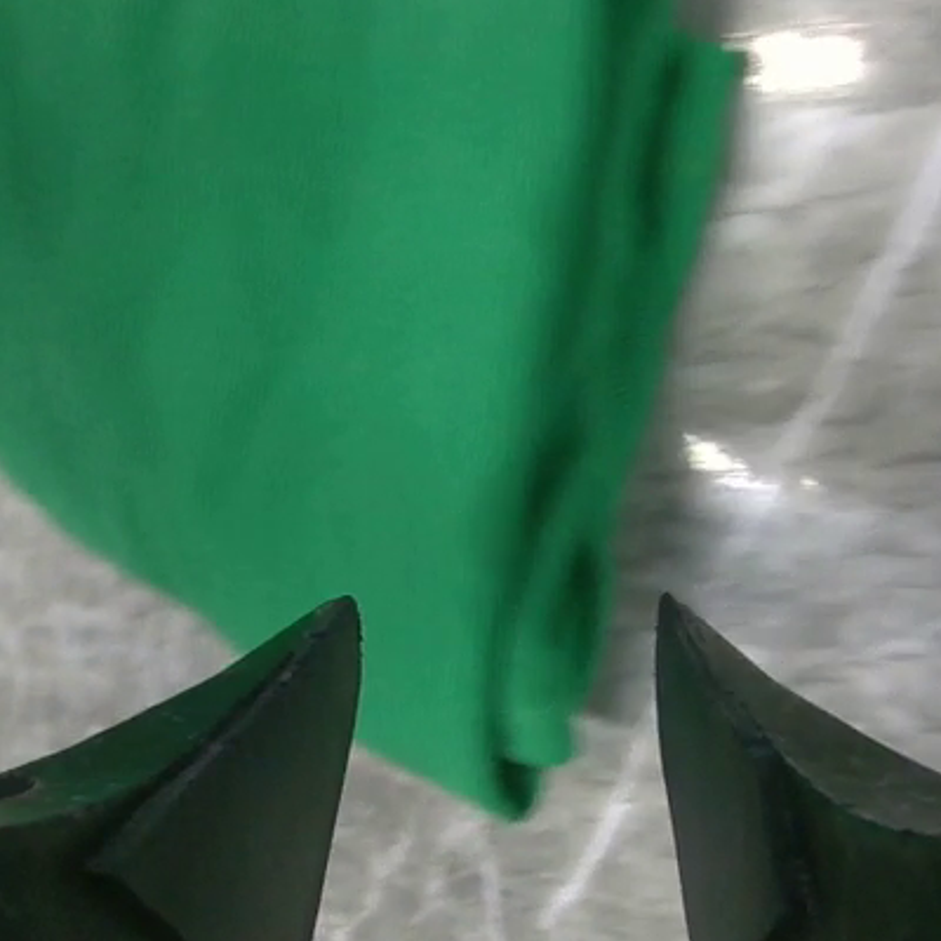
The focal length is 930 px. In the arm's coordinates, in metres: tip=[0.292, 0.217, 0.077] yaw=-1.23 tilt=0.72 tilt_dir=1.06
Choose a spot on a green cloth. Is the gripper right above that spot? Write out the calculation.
Green cloth: pixel (311, 241)
Spot straight below the gripper: (662, 503)
Error right in the image: about -0.069 m
Error up in the image: about 0.054 m
Image right, in the arm's axes = (cos(yaw), sin(yaw)) = (cos(-1.23), sin(-1.23)) = (0.334, -0.942)
Image up, in the arm's axes = (-sin(yaw), cos(yaw)) = (0.942, 0.334)
Move = error right * image right + error up * image up = -0.069 * (0.334, -0.942) + 0.054 * (0.942, 0.334) = (0.028, 0.083) m
New position = tip + move = (0.292, 0.217) + (0.028, 0.083) = (0.320, 0.300) m
Length of the move = sqrt(0.028^2 + 0.083^2) = 0.088 m
Lined up (within 0.02 m)? 0.088 >= 0.02, so no
